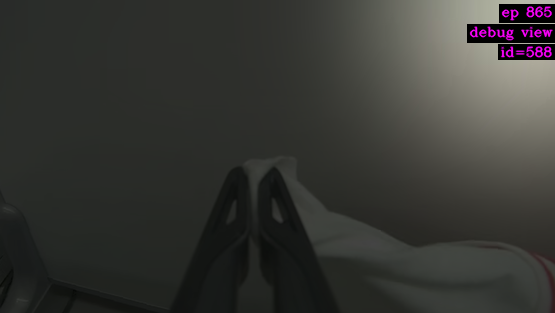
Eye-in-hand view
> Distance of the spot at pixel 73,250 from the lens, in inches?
18.1 in
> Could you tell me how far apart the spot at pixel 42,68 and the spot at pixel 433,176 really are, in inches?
14.3 in
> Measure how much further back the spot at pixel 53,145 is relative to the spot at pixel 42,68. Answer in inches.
2.0 in
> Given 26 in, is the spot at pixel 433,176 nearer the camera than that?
yes
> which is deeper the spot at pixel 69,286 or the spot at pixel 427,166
the spot at pixel 69,286
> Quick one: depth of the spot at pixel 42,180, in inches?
15.5 in
